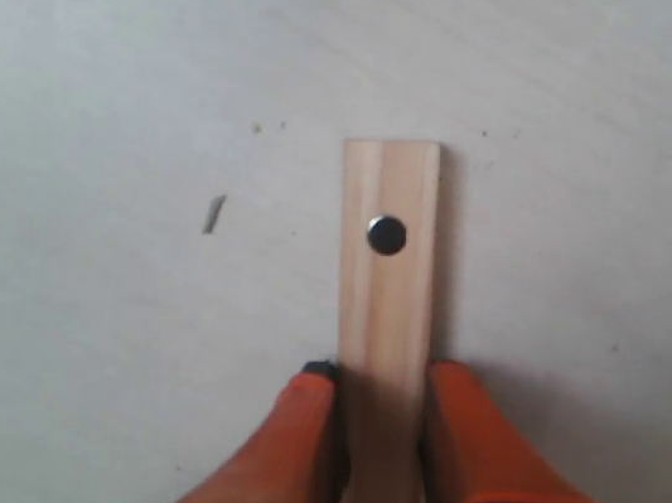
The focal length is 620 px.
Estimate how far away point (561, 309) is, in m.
0.115
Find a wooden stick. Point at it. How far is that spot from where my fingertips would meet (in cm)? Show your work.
Where the fingertips would meet: pixel (385, 408), depth ~ 12.0 cm
Wooden stick: pixel (391, 177), depth ~ 10.3 cm
Ahead = object depth - fingertip depth = 10.3 - 12.0 = -1.7 cm
Right of the fingertips ~ 0.1 cm
Down from the fingertips ~ -4.3 cm
Straight-line distance = sqrt(ahead**2 + right**2 + down**2) = sqrt((-1.7)**2 + 0.1**2 + (-4.3)**2) = 4.6 cm
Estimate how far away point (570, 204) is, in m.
0.111
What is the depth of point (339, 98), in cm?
10.8
